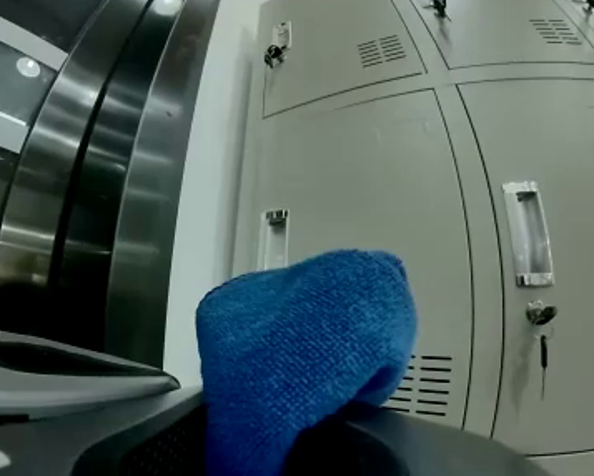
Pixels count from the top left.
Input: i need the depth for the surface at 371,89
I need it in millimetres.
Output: Relative to the camera, the surface at 371,89 sits at a depth of 339mm.
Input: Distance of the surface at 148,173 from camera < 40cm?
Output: Yes
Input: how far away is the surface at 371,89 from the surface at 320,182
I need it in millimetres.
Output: The distance from the surface at 320,182 to the surface at 371,89 is 161mm.
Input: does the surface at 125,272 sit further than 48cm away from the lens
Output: No
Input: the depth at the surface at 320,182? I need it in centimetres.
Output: From the lens, the surface at 320,182 is about 33.0cm away.
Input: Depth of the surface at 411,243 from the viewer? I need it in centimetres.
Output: Relative to the camera, the surface at 411,243 sits at a depth of 26.4cm.
